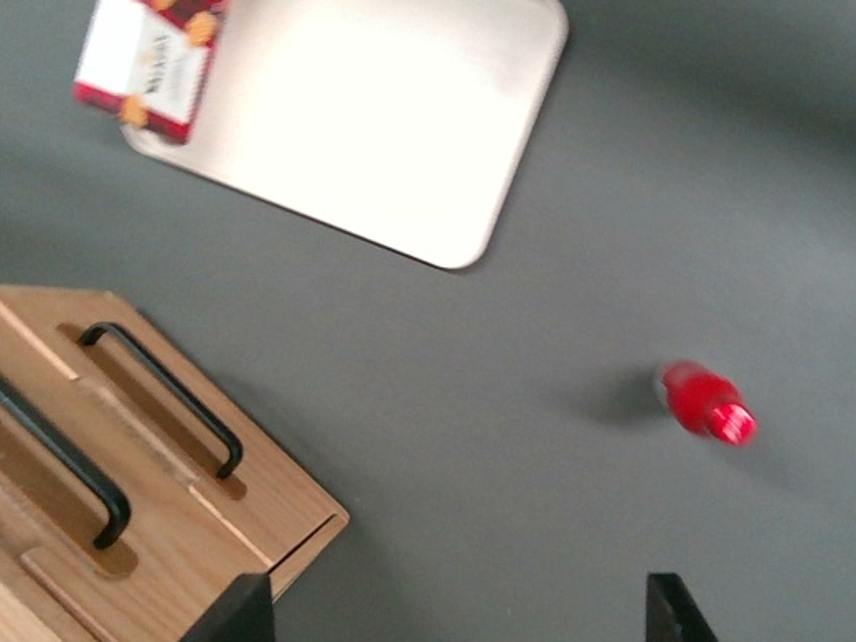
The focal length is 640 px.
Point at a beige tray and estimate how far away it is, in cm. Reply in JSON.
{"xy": [373, 98], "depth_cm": 60.7}
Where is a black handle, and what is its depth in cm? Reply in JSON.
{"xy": [112, 499], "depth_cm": 37.6}
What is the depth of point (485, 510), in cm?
64.4
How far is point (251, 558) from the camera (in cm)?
48.1
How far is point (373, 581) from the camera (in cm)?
66.3
